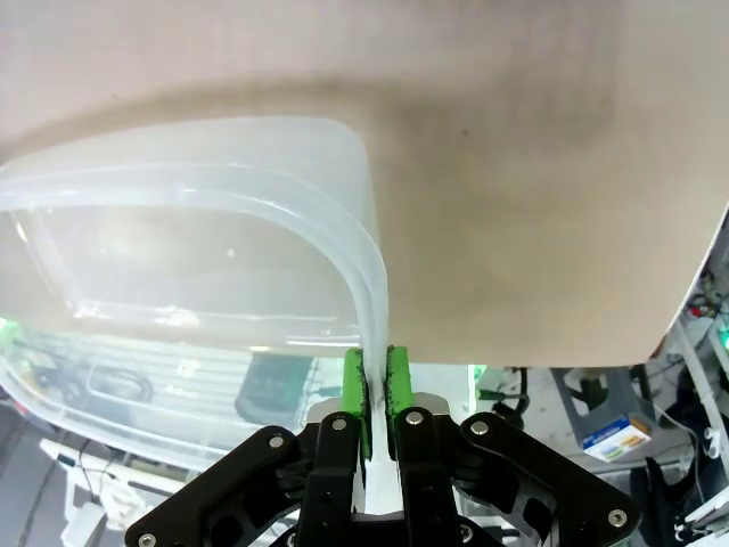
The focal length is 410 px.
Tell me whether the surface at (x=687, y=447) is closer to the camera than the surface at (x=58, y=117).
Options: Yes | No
No
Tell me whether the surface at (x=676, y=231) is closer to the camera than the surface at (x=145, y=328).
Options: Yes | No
Yes
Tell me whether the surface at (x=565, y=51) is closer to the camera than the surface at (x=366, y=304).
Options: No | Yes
No
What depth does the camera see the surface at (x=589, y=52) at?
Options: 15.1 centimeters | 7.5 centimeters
15.1 centimeters
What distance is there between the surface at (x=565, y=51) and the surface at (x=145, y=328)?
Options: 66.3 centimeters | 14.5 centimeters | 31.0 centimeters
31.0 centimeters
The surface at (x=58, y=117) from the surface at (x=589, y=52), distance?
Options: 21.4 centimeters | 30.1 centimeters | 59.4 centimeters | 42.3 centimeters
30.1 centimeters
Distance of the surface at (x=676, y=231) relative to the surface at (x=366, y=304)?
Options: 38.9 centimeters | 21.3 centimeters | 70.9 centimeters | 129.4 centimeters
21.3 centimeters
